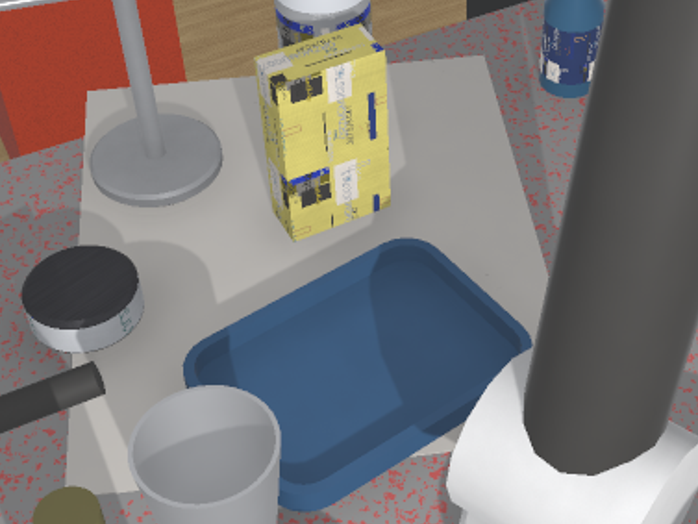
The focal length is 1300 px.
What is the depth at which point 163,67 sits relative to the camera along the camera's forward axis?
2.17m

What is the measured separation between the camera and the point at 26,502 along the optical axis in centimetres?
88.0

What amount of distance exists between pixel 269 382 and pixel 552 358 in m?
0.31

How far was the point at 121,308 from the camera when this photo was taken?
0.95m

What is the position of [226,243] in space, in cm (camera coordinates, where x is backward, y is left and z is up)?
(-104.2, 9.7, 1.5)

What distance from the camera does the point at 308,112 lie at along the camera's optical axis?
957 millimetres

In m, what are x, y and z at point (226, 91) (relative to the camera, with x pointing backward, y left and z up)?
(-1.179, 0.109, 0.153)

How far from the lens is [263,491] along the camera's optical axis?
29.70 inches

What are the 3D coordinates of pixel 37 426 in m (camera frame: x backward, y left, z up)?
(-0.925, 0.217, -0.116)

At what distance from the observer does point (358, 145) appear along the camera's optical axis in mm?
1001

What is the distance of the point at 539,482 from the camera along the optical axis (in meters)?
0.71

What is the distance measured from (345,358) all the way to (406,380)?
0.163 feet

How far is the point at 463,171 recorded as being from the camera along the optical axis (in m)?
1.09

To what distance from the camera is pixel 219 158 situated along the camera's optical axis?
1.10 m
